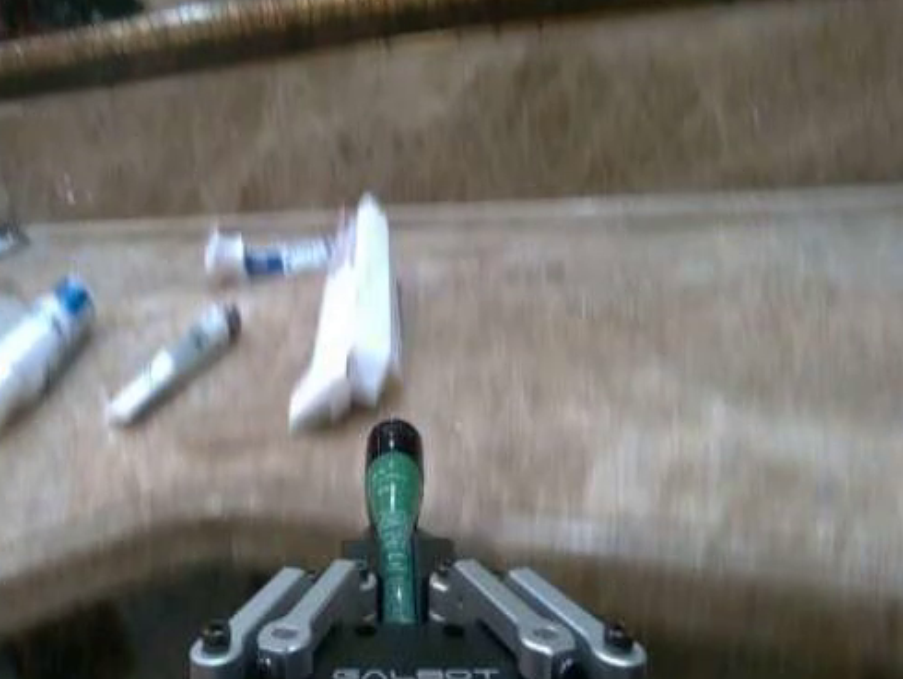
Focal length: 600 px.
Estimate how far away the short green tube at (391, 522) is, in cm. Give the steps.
Real size: about 1.8 cm
Edge pixels: (369, 522), (417, 522)
Apparent size = 417 - 369 = 48 px
Distance = focal length * real size / apparent size = 600 * 1.8 / 48 = 22.5 cm
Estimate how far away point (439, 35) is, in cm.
58.0
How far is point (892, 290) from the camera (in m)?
0.395
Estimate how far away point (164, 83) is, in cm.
68.9
